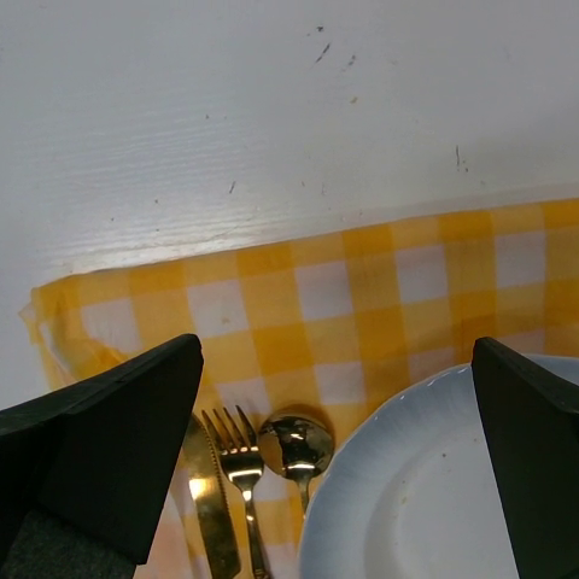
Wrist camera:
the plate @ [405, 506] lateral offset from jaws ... 0.03 m to the right
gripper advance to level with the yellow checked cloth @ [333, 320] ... 0.05 m
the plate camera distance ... 0.25 m
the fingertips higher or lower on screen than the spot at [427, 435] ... higher
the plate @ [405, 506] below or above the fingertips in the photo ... below
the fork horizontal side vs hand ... left
